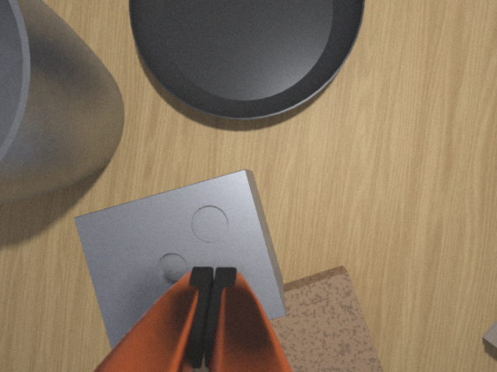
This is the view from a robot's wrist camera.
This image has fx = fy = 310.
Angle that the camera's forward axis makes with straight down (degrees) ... 5
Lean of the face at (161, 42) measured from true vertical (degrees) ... 57
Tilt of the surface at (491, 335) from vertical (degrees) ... 0
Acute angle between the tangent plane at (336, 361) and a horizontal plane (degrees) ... 0
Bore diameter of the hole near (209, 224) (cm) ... 2
